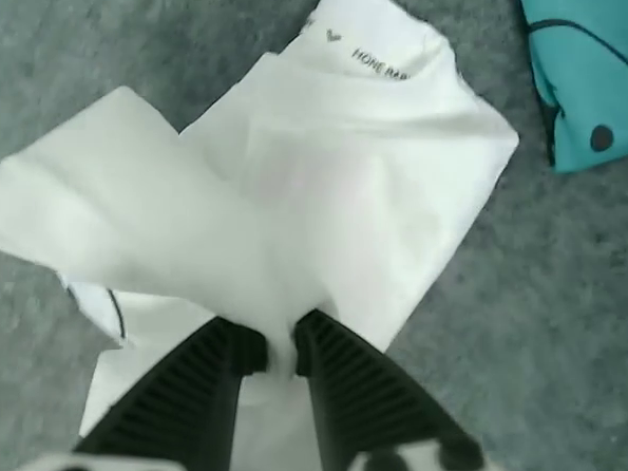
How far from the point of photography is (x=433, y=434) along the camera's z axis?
8.2 centimetres

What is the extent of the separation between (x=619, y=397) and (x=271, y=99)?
198mm

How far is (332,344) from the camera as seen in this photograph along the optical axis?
11.3 cm

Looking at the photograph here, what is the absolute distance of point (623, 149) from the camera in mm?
198

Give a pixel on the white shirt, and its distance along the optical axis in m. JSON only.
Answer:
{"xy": [368, 179], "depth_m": 0.176}

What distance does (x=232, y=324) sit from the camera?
12.1 cm

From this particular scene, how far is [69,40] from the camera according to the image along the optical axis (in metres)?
0.216

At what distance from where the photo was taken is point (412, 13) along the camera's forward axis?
0.694 ft

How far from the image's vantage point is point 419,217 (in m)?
0.175

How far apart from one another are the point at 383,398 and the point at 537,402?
6.10 inches

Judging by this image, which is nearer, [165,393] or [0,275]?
[165,393]

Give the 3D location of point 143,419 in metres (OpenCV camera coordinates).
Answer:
(-0.031, 0.033, 0.087)

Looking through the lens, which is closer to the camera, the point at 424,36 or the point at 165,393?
the point at 165,393

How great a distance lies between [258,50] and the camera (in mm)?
214

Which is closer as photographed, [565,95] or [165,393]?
[165,393]

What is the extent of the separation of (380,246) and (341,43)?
0.266 ft

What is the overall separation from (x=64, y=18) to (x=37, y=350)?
0.153 meters

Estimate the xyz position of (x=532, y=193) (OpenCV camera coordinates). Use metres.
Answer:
(0.096, -0.018, 0.213)
